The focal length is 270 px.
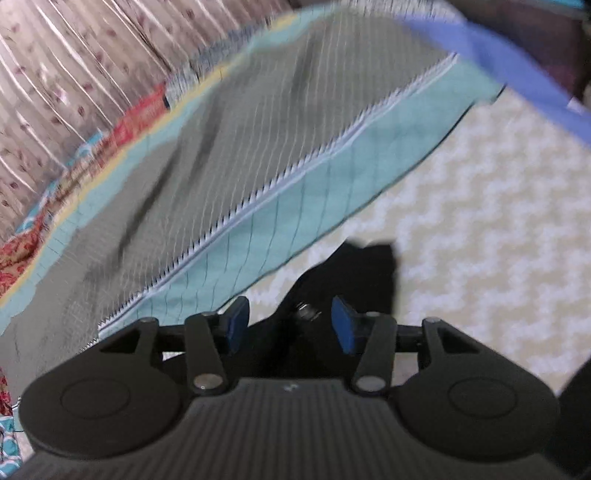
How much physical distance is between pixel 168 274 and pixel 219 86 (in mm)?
287

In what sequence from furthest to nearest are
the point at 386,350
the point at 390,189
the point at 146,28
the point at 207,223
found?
the point at 146,28 > the point at 207,223 > the point at 390,189 > the point at 386,350

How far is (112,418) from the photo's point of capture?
38 millimetres

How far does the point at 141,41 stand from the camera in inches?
25.86

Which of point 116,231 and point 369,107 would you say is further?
point 116,231

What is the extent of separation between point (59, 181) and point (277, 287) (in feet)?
3.303

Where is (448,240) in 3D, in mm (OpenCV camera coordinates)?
(128, 1, 198)

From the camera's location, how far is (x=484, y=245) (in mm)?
178

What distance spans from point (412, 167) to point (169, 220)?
30.1cm

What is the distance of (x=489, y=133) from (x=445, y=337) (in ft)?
0.818

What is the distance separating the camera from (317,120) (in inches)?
12.10

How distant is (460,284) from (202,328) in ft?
0.587

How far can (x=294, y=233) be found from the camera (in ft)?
0.948

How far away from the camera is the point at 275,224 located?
29.9 cm

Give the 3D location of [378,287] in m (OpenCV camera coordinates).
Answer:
(0.065, 0.036, 0.195)

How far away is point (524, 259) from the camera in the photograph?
0.498 ft

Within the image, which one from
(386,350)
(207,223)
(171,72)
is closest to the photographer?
(386,350)

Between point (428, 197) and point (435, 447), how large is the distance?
231 mm

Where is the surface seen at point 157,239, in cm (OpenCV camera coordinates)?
(-17.9, 0.1, 34.3)

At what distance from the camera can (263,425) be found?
0.044m

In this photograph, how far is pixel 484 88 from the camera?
232 mm

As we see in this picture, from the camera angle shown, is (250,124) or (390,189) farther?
(250,124)

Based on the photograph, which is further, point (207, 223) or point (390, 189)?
point (207, 223)
